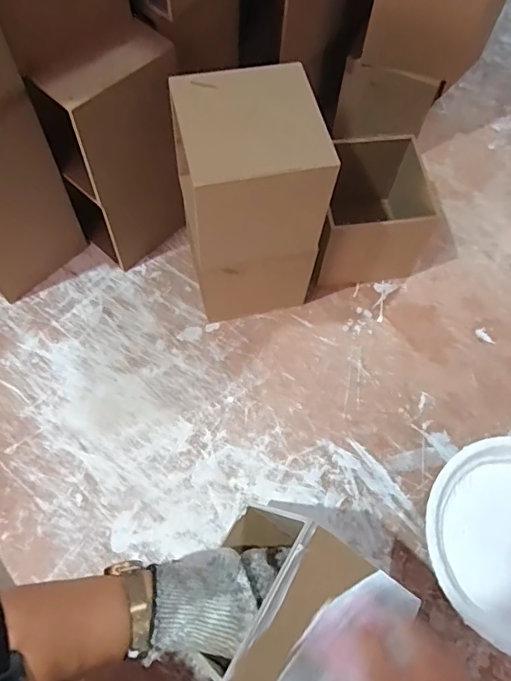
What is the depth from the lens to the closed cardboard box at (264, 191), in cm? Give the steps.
Opposite edges: (246, 68), (280, 308)
Real span parallel to the image plane ≈ 22.8 cm
Span in pixels = √((280 - 246)² + (308 - 68)²) = 242 px
Focal length ≈ 510 px
Distance = focal length × real span / span in pixels = 510 × 22.8 / 242 = 48.0 cm
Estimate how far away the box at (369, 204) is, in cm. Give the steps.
Opposite edges: (379, 138), (379, 282)
Real span parallel to the image plane ≈ 15.9 cm
Span in pixels = 282 - 138 = 144 px
Distance = focal length × real span / span in pixels = 510 × 15.9 / 144 = 56.3 cm
